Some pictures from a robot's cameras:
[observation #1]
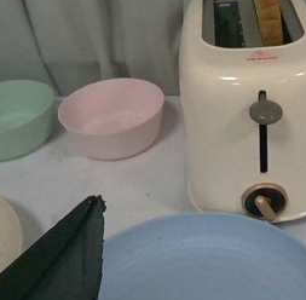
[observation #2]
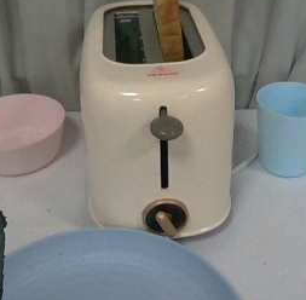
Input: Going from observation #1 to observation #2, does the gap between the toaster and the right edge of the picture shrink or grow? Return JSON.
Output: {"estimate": "grow"}
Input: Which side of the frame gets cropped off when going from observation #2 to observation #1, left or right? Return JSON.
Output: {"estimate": "right"}
